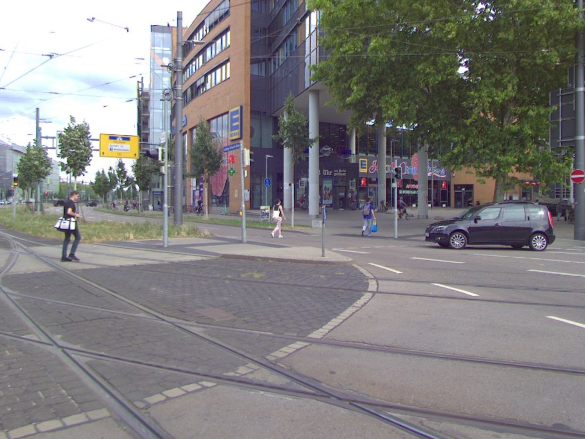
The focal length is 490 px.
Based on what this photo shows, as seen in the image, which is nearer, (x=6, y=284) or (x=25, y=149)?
(x=6, y=284)

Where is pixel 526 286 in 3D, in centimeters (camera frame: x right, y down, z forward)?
(412, 112, 909)

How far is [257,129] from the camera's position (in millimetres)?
50836

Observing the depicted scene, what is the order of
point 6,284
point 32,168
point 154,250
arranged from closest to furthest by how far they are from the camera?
point 6,284 → point 154,250 → point 32,168

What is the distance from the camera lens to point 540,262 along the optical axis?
1249cm

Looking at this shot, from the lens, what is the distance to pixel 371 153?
194 ft

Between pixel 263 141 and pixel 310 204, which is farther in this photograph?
pixel 263 141

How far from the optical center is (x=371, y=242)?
63.1 ft

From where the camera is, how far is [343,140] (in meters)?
56.6

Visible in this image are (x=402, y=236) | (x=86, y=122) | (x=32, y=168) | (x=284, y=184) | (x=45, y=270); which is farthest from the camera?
(x=284, y=184)

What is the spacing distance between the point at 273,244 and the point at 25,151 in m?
28.8

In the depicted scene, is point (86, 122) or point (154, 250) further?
point (86, 122)

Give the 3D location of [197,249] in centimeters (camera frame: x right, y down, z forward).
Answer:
(-282, 85, 1446)

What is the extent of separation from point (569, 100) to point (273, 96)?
89.2 feet

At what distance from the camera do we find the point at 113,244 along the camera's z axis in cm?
1592

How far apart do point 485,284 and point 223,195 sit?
146ft

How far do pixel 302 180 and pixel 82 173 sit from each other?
79.3 ft

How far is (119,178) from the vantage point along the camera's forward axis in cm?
6271

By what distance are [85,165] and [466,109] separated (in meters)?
22.3

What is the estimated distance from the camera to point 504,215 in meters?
17.1

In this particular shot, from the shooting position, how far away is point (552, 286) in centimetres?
911

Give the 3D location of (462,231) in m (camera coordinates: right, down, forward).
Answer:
(5.67, 0.37, 16.99)

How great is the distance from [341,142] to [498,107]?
30307 millimetres
